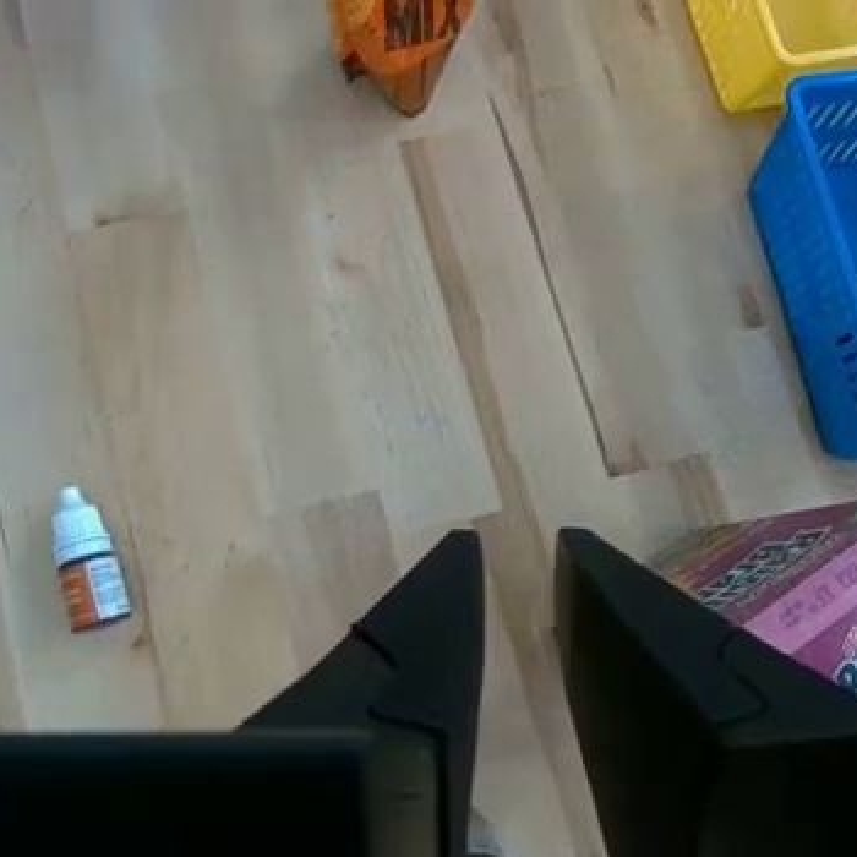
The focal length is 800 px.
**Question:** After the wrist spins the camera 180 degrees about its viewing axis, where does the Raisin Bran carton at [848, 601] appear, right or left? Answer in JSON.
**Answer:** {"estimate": "left"}

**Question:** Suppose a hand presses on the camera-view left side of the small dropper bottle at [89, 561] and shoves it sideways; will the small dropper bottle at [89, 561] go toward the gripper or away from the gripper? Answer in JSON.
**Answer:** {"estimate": "toward the gripper"}

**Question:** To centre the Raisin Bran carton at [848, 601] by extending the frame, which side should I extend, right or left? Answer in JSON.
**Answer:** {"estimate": "right"}

